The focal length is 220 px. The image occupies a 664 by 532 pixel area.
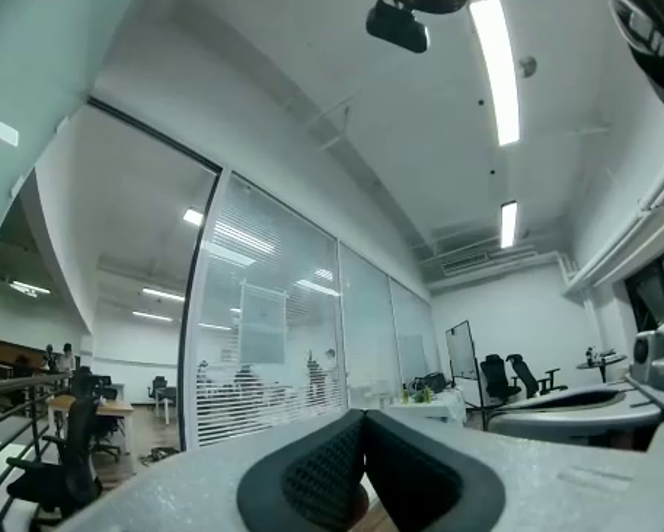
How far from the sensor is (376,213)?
315.6 cm

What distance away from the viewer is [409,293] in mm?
3378

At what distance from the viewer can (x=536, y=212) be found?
284.6 cm

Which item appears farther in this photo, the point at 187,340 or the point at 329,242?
the point at 329,242

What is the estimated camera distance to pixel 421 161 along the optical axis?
245.3 cm

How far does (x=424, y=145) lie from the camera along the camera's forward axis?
7.394ft

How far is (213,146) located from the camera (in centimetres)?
126.3

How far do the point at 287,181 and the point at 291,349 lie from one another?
4.156ft

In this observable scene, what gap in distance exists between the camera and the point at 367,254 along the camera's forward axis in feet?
8.205

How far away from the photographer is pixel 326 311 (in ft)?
5.451

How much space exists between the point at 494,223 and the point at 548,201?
39.83 inches

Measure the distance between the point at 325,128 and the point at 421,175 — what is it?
4.280 ft

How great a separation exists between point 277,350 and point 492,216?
3.898 meters

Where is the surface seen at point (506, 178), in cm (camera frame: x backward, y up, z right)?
(-244.8, 131.2, 232.4)

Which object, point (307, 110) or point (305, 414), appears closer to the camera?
point (305, 414)

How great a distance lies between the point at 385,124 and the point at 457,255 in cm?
302.0

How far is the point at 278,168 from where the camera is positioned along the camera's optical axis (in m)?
1.711

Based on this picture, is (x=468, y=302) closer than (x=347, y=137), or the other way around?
(x=347, y=137)

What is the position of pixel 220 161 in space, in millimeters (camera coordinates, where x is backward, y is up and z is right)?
(-1282, 654, -687)

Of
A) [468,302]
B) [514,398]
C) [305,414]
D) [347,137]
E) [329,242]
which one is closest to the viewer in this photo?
[305,414]

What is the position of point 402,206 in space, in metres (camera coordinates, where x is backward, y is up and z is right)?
(-3.145, 0.905, 1.019)

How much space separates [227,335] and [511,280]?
16.039 ft

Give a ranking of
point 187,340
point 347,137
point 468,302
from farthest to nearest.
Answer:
point 468,302, point 347,137, point 187,340
